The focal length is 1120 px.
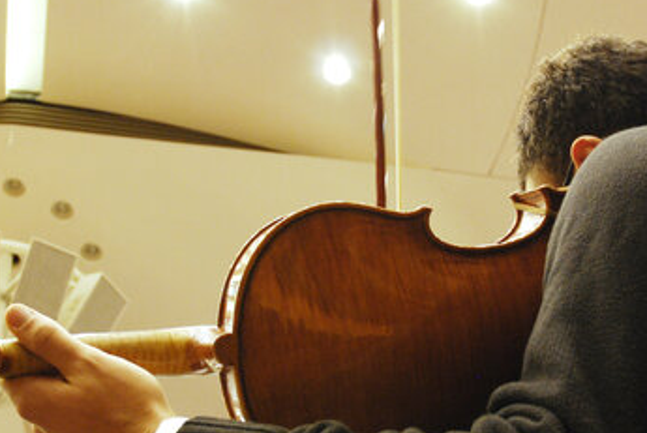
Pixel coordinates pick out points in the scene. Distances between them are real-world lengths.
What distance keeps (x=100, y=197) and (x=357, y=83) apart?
5.71 feet

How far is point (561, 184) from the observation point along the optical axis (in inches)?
64.6

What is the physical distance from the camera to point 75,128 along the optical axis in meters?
6.48

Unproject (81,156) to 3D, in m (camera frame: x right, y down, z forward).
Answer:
(-1.41, -0.35, 6.55)

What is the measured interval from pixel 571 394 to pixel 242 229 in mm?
6004

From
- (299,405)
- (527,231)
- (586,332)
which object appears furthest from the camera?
(527,231)

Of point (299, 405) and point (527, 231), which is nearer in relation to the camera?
point (299, 405)

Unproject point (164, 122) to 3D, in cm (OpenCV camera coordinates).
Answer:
(-94, -55, 665)

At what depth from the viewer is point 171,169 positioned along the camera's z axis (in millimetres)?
6537

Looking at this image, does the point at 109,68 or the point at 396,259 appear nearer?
the point at 396,259

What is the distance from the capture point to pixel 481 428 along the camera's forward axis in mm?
960

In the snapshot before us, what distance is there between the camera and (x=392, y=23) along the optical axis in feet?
18.9

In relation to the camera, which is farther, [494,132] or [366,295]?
[494,132]

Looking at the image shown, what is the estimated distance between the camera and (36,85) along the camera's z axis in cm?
666

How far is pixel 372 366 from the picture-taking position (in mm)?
1292

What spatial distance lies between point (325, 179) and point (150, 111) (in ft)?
3.61

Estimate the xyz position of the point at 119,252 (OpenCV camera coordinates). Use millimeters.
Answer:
(-1286, 226, 7049)

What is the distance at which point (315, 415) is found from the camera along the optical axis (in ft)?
4.15

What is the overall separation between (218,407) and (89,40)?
2.70 m

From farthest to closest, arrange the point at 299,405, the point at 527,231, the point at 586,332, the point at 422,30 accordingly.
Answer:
the point at 422,30 → the point at 527,231 → the point at 299,405 → the point at 586,332

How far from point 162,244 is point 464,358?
5.76 metres

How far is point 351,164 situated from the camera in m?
6.55

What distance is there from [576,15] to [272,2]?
5.13ft
